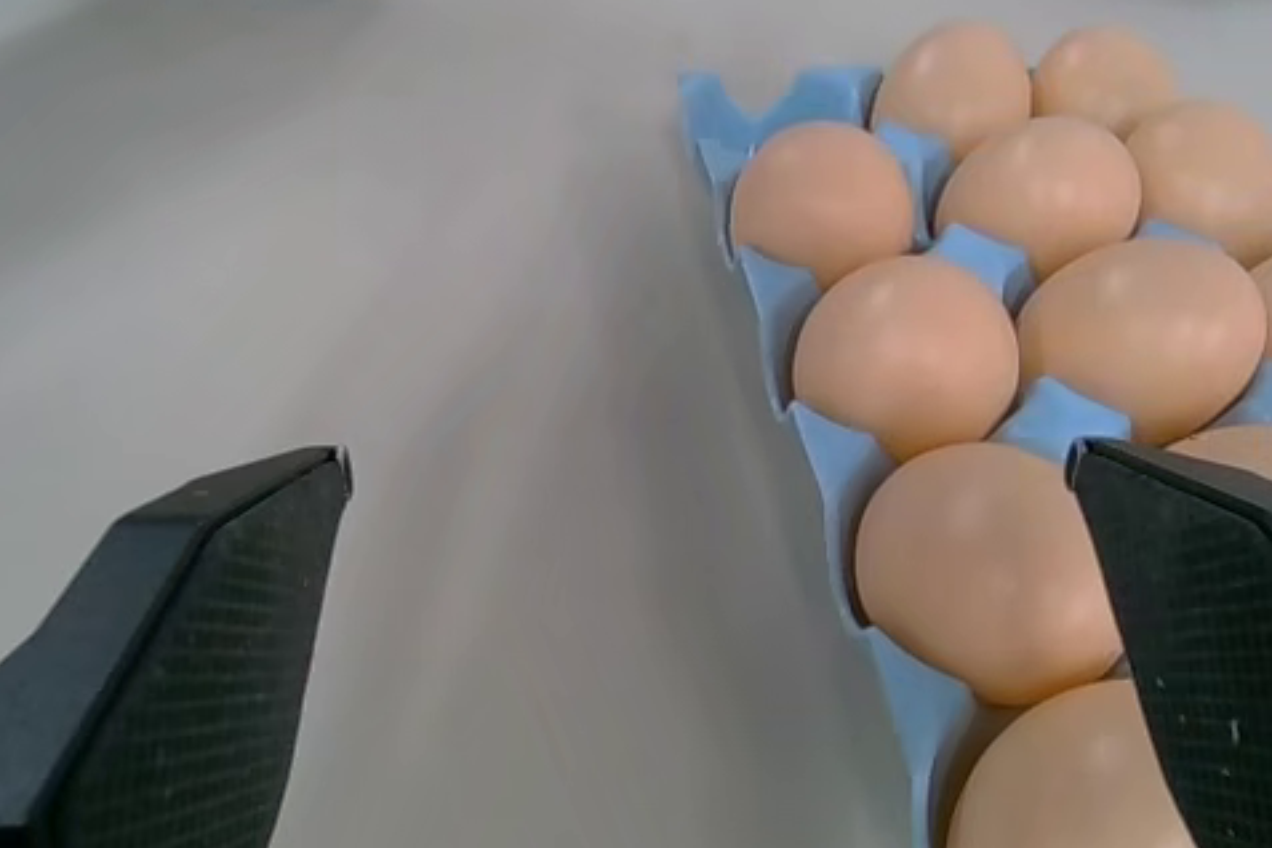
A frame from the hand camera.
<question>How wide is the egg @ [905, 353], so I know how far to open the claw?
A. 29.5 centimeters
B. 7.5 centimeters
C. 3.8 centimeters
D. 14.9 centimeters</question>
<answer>C</answer>
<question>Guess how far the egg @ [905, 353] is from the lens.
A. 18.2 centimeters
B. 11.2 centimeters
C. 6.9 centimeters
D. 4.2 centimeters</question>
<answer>A</answer>
